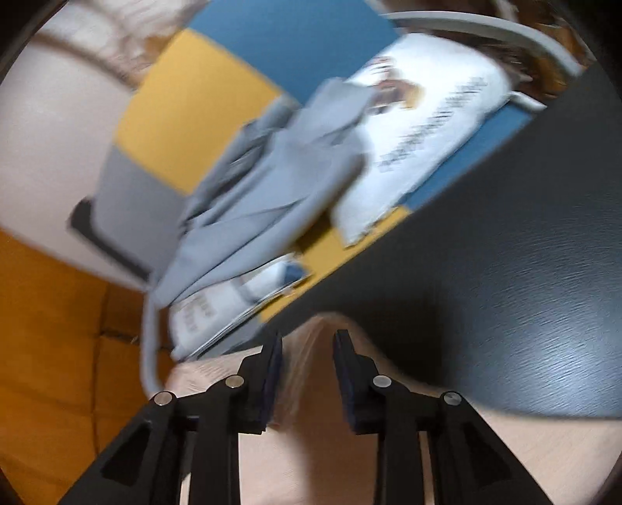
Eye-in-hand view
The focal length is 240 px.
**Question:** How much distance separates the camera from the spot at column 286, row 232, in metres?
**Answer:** around 0.409m

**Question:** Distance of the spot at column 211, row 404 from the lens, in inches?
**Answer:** around 2.4in

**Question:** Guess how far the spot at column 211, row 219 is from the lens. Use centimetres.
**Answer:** around 51.7cm

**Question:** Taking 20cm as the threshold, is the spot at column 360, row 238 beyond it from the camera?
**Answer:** yes

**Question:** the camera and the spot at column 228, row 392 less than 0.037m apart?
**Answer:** no

